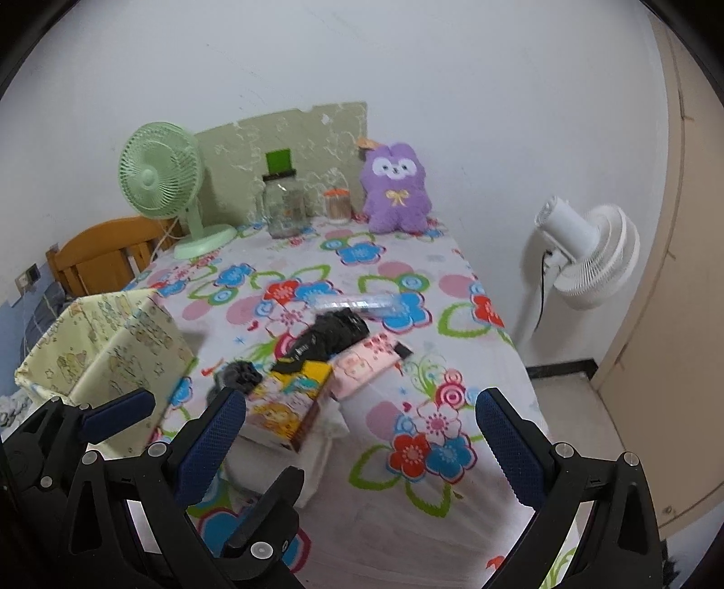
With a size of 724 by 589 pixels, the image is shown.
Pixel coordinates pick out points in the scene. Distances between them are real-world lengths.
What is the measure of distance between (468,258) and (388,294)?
1.591 ft

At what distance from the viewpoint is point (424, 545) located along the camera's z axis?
0.13 m

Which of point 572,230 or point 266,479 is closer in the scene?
point 266,479

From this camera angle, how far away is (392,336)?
29.3cm

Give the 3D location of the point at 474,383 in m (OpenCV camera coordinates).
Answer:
(0.107, 0.068, 0.238)

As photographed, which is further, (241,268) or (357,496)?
(241,268)

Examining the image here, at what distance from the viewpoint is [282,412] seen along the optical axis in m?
0.17

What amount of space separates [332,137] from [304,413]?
24.27 inches

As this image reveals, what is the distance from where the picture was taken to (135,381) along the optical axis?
185 mm

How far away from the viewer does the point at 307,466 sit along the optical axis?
16.7 cm

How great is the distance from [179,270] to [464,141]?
711 millimetres

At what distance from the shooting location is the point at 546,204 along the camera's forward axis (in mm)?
527

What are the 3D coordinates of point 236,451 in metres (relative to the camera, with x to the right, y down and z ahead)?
(-0.093, 0.106, 0.176)

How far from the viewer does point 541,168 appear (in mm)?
558

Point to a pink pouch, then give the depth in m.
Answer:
(366, 363), 0.257 m

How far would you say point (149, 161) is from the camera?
0.37 m

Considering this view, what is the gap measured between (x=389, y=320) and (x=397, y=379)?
0.287ft

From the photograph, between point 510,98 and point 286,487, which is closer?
point 286,487
